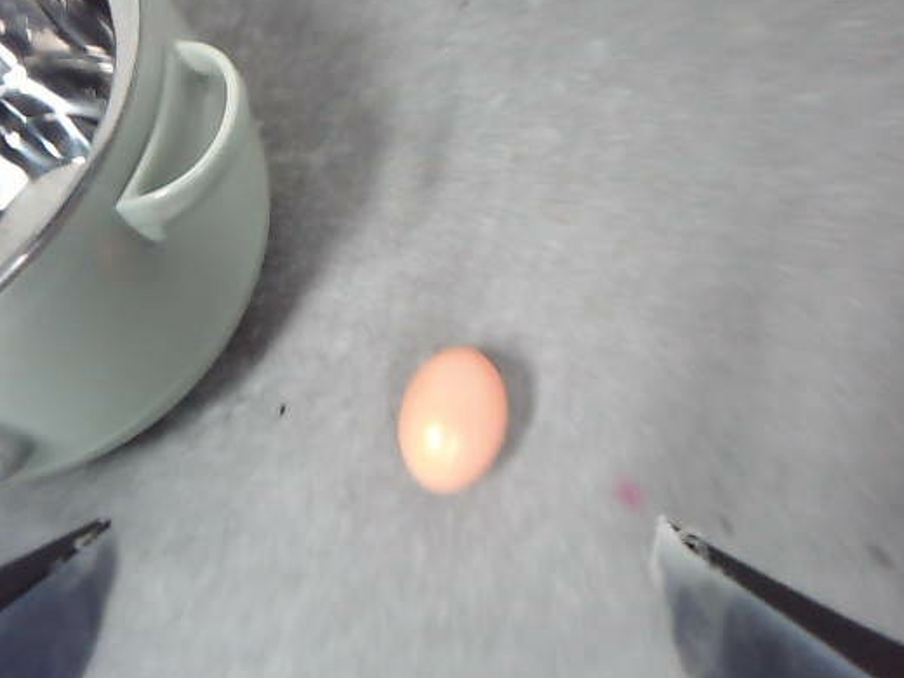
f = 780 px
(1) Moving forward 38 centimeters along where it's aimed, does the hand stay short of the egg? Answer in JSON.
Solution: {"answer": false}
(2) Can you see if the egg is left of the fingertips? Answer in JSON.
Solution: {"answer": false}
